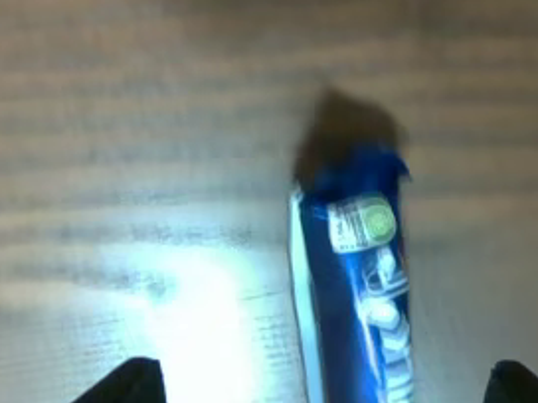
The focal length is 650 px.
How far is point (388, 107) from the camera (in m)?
0.189
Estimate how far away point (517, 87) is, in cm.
19.2
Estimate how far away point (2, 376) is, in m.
0.199
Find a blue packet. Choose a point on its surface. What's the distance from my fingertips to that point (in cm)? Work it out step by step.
Where the fingertips would meet: at (313, 394), depth ≈ 9.5 cm
Blue packet: at (351, 283), depth ≈ 17.3 cm
Forward = object depth - fingertip depth = 17.3 - 9.5 = 7.8 cm
Right of the fingertips ≈ 0.9 cm
Down from the fingertips ≈ -0.2 cm
Distance = √(forward² + right² + down²) = √(7.8² + 0.9² + (-0.2)²) = 7.9 cm
